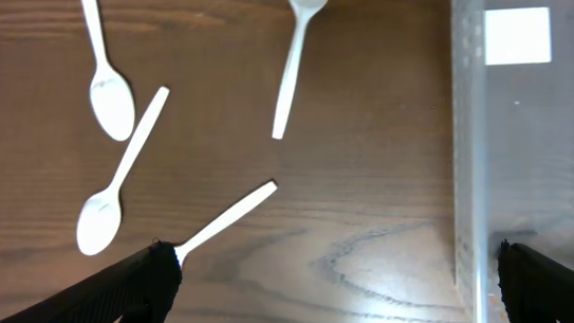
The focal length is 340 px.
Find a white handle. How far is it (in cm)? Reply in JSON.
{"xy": [145, 125], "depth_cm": 30.4}
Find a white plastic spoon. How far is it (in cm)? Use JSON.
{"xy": [97, 226], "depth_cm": 30.7}
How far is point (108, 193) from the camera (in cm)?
30.7
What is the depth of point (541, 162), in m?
0.28
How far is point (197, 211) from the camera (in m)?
0.30
